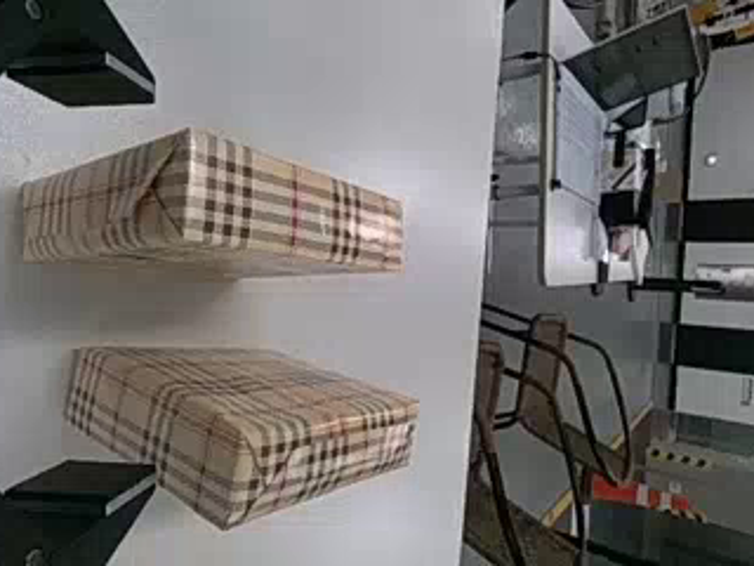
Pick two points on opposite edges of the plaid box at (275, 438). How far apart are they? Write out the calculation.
Real size ≈ 12.6 cm
Edge pixels: (87, 436), (410, 441)
Size in the image = √((410 - 87)² + (441 - 436)²) = 323 px
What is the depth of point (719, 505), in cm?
649.4
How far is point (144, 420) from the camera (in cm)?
17.3
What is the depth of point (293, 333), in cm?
31.2
